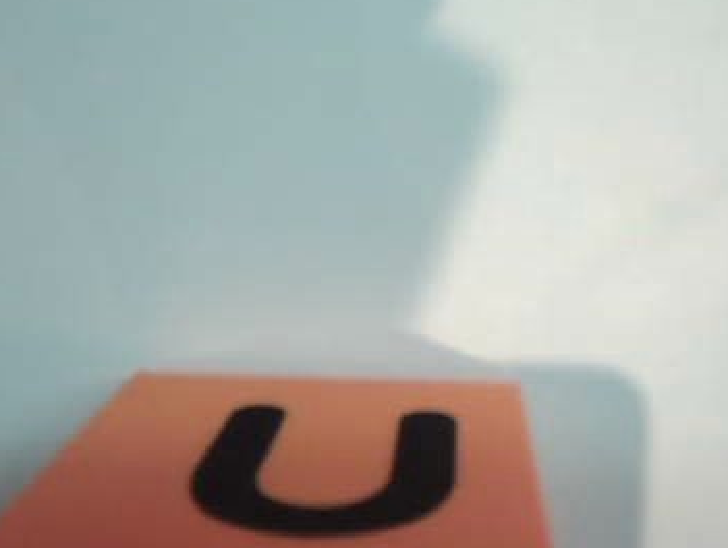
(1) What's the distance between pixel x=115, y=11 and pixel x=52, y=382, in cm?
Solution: Approx. 5.2 centimetres.
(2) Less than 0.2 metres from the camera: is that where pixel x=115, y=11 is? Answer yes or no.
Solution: Yes.
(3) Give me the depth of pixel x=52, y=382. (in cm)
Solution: Approx. 13.4 centimetres.
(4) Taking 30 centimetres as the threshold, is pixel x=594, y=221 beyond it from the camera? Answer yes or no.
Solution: No.
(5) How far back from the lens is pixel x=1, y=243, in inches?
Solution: Approx. 5.2 inches.
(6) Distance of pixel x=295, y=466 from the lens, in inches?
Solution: Approx. 3.9 inches.
